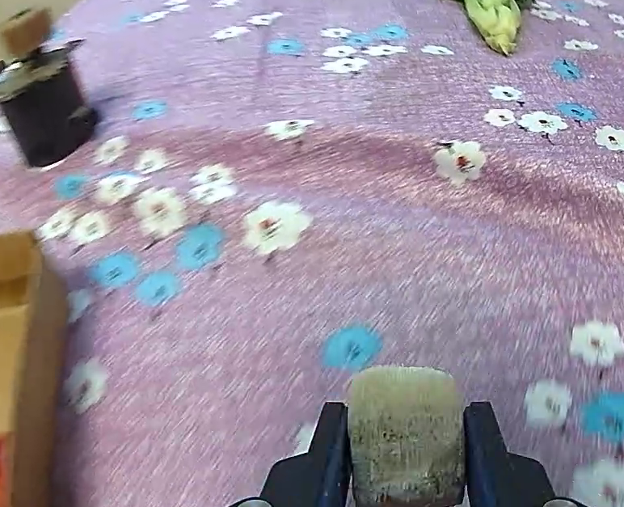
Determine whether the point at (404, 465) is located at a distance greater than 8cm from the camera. Yep.
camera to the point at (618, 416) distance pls Approx. 13.8cm.
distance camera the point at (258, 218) Approx. 20.8cm.
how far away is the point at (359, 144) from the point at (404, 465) Approx. 15.6cm.
